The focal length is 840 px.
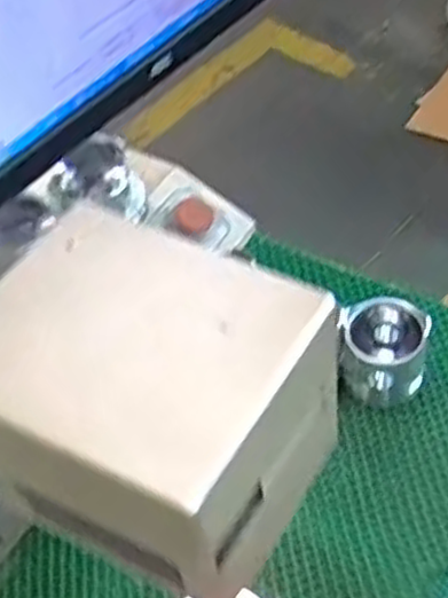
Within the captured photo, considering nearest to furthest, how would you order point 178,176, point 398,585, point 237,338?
point 237,338
point 398,585
point 178,176

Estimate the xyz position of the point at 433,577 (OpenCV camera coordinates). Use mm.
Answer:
(169, 226, 648)

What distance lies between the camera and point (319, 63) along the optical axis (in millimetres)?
2764

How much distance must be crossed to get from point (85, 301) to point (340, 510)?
46.0cm

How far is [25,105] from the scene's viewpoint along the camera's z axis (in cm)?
61.1

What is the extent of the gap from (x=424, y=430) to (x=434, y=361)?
0.084 meters

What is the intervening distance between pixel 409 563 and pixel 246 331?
1.465 ft

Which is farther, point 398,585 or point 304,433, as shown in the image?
point 398,585

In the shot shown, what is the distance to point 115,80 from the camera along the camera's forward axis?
701 mm

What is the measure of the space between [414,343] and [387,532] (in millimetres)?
182

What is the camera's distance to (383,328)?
0.778 meters

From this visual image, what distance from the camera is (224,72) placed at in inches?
102.64

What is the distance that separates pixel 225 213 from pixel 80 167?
6.11 inches

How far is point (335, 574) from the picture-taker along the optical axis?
657mm

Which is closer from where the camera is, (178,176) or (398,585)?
(398,585)

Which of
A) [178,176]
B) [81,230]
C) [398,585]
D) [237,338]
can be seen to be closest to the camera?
[237,338]

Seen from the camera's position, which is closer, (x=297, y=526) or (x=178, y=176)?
(x=297, y=526)

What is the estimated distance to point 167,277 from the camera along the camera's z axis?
0.312 meters

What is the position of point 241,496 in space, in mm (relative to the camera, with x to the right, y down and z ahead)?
(6, 68, 285)

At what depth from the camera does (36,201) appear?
825 mm

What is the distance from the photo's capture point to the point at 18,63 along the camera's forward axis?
595mm

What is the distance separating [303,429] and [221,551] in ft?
0.189

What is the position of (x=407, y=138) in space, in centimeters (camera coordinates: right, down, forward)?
(57.2, -49.5, 266.3)
